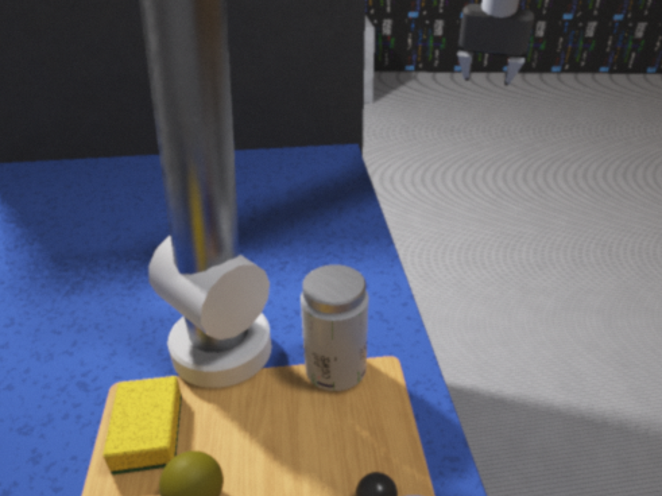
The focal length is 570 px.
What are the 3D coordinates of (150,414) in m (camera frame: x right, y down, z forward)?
(-0.183, 0.170, 0.586)

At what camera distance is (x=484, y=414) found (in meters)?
1.44

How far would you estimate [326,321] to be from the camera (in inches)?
22.76

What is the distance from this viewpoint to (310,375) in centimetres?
64.3

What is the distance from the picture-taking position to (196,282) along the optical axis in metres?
0.58

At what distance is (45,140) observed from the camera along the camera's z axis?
3.625 ft

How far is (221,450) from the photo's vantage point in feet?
1.92

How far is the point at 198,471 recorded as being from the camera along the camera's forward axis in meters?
0.51

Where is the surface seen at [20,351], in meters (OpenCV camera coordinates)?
(-0.374, 0.126, 0.714)

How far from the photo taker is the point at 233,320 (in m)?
0.62

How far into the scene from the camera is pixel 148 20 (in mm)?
473

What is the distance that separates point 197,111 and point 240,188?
533 mm

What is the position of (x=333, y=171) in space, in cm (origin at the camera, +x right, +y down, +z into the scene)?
(0.6, -14.1, 108.1)

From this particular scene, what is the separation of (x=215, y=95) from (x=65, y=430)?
1.269ft

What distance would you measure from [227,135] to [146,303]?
340 millimetres
